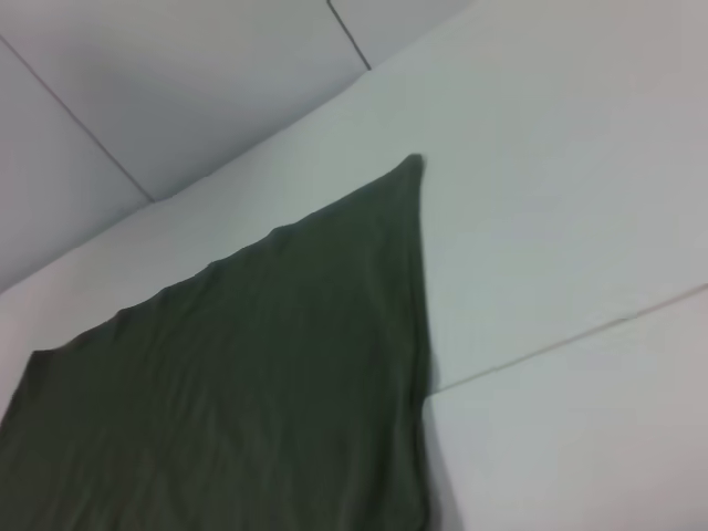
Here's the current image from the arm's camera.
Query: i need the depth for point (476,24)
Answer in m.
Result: 0.779
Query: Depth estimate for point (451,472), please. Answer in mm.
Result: 345
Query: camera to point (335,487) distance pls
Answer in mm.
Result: 379
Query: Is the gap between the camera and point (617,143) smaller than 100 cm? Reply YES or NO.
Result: YES
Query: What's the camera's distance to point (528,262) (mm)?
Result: 428
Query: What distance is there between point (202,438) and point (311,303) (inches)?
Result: 5.2
